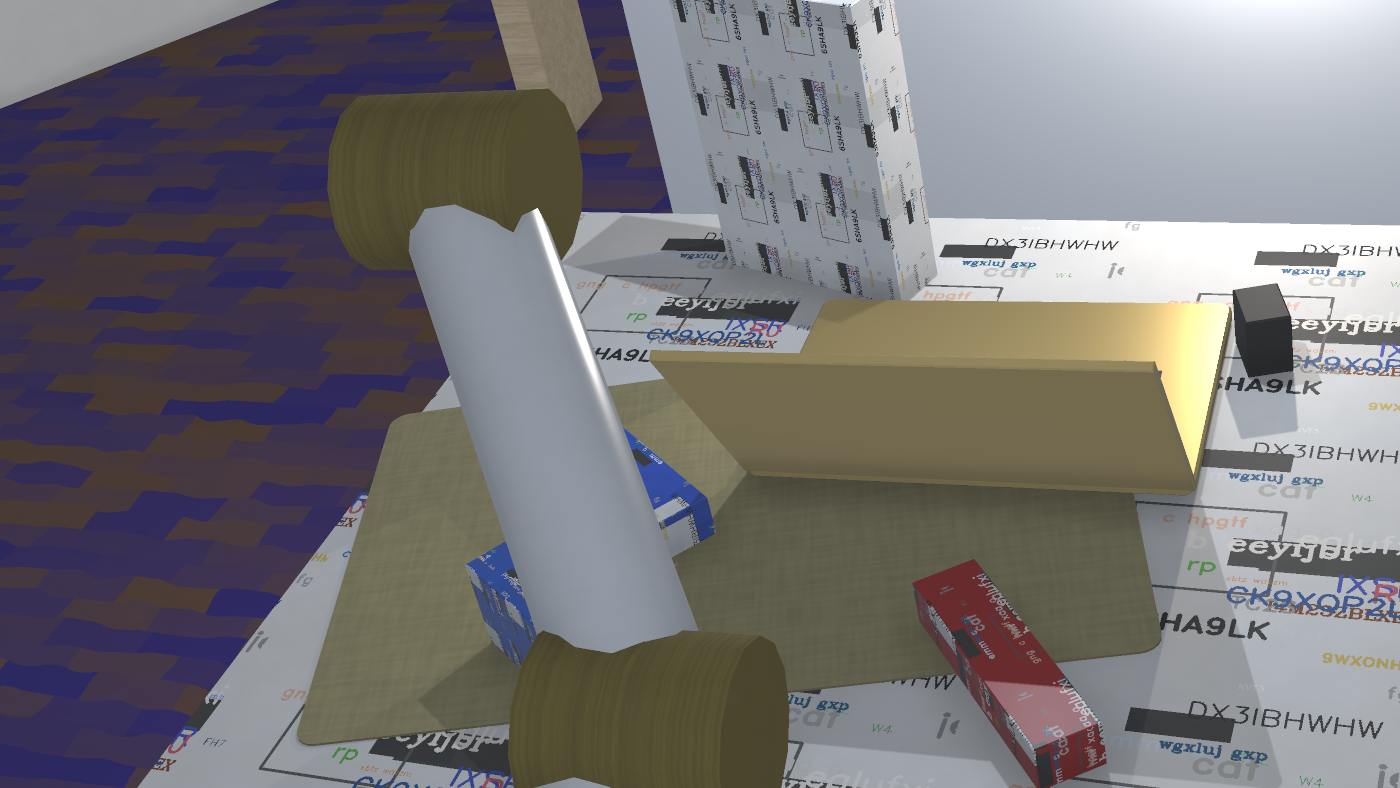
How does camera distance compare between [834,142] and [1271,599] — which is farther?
[834,142]

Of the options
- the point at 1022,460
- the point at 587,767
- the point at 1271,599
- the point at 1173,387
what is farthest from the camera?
the point at 1173,387

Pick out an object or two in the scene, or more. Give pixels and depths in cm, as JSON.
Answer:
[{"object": "block", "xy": [1263, 330], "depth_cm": 154.1}]

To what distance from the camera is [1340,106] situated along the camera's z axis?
1896mm

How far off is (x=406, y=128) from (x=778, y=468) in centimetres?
72.7

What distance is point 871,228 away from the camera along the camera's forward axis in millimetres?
1718

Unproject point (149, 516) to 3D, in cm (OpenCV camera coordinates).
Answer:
(-77.1, 17.2, 281.5)

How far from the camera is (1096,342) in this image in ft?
5.33

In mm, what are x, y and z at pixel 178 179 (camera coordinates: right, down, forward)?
(-961, -395, 3702)

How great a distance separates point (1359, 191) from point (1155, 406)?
0.73 metres

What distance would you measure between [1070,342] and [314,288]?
187.7 cm

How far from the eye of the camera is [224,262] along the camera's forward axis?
11.142 ft

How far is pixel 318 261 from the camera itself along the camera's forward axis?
3331mm

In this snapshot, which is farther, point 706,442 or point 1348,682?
point 706,442

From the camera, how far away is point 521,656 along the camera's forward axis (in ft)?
4.72

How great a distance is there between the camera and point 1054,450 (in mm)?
1430

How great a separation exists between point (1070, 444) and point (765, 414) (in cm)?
22.0

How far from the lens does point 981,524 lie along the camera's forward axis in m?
1.49
